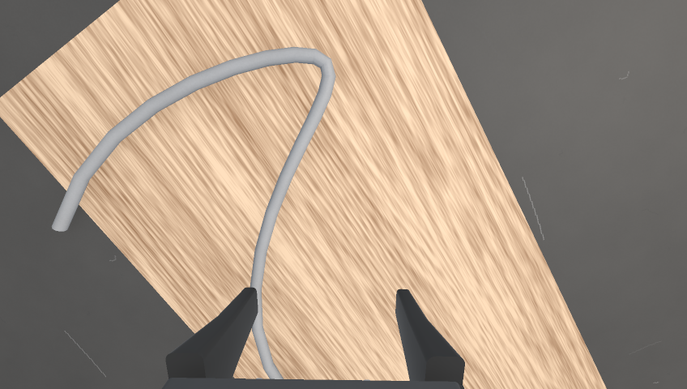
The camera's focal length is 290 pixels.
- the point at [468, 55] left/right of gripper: right
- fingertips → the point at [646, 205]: 182 millimetres
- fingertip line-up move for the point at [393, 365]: right 41 millimetres, down 60 millimetres
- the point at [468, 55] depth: 137 millimetres
